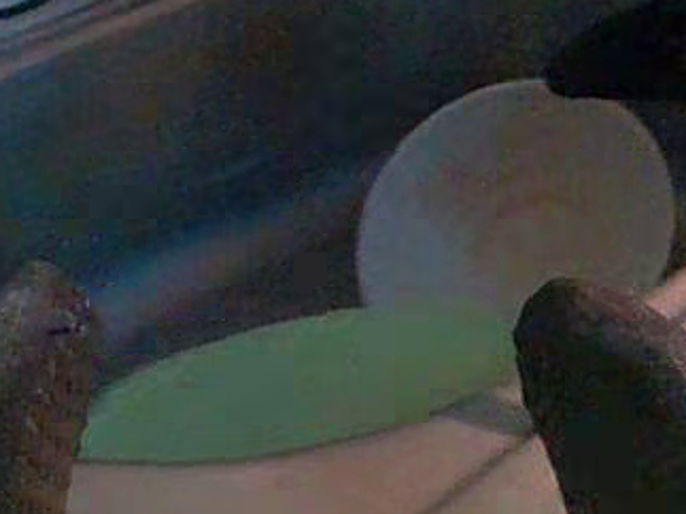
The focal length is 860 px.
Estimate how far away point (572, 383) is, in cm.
8.9
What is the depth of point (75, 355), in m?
0.09
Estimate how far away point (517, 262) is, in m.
0.35
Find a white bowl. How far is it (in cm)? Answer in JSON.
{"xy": [525, 187], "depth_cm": 34.9}
